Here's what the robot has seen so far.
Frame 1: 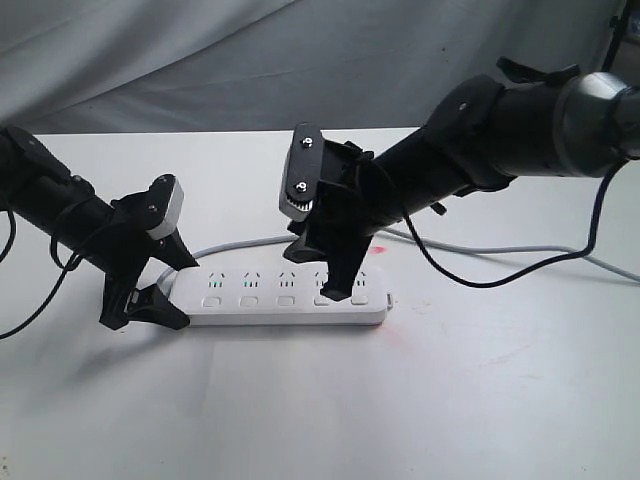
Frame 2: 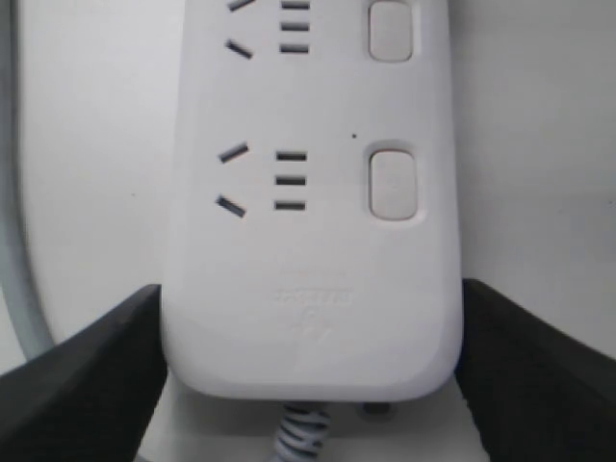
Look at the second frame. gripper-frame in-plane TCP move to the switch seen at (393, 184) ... right: 2 centimetres, up: 4 centimetres
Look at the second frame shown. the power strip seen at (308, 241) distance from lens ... 11 centimetres
